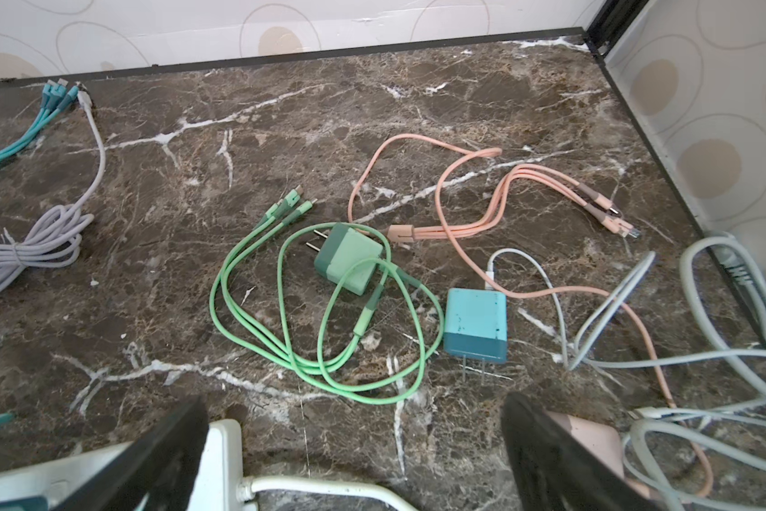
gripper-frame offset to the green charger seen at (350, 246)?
0.1 centimeters to the left, then 2.9 centimeters down, then 15.3 centimeters forward
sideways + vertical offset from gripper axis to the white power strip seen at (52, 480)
18.3 centimeters to the left, then 12.0 centimeters down
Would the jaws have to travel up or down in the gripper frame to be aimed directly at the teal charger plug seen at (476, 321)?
down
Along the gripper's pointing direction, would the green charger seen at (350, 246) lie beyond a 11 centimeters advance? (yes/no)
yes
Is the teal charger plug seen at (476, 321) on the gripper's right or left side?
right
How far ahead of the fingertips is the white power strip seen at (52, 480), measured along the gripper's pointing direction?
4.3 centimeters
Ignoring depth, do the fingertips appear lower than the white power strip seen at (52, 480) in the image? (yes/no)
no
